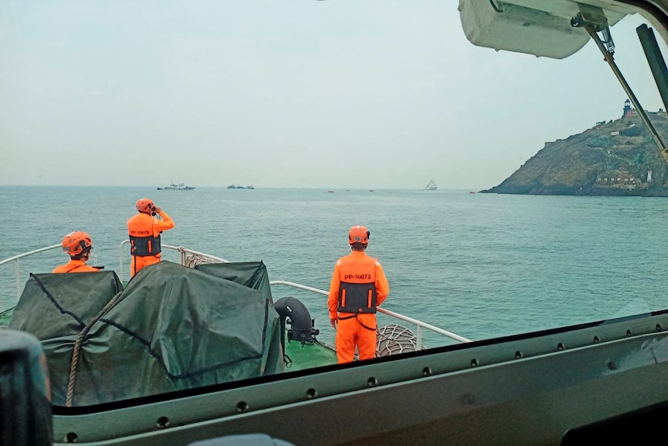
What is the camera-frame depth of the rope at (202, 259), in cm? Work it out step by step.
Opposite edges: (185, 258), (223, 262)
Real size across the view: about 38.2 cm
Size in pixels = sqrt((223 - 185)^2 + (262 - 258)^2) = 38 px
Focal length: about 450 px
Distance = focal length * real size / size in pixels = 450 * 38.2 / 38 = 452.4 cm
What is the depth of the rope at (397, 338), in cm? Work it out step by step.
Opposite edges: (376, 355), (424, 346)
Real size across the view: about 37.7 cm
Size in pixels = sqrt((424 - 376)^2 + (355 - 346)^2) = 49 px
Distance = focal length * real size / size in pixels = 450 * 37.7 / 49 = 346.2 cm
